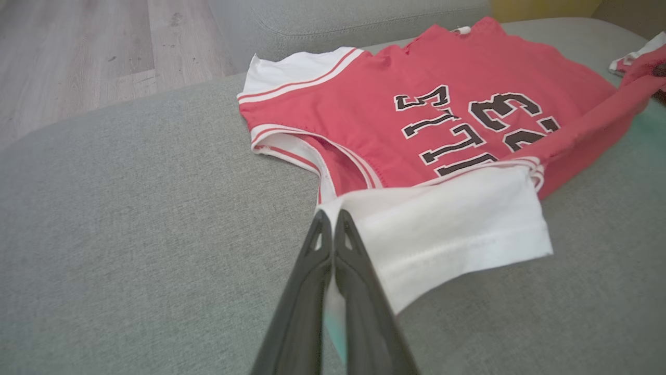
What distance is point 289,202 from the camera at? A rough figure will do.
19 centimeters, roughly.
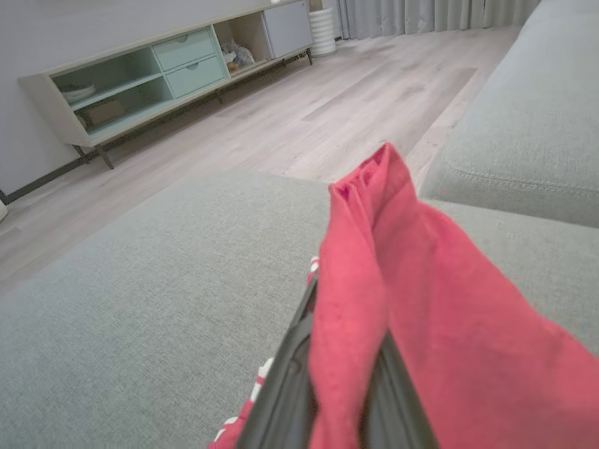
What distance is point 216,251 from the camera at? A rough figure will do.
31 centimeters, roughly.
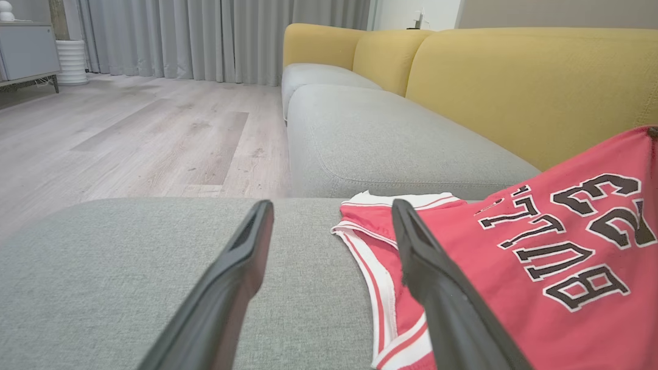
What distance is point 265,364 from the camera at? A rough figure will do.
18 centimeters, roughly.
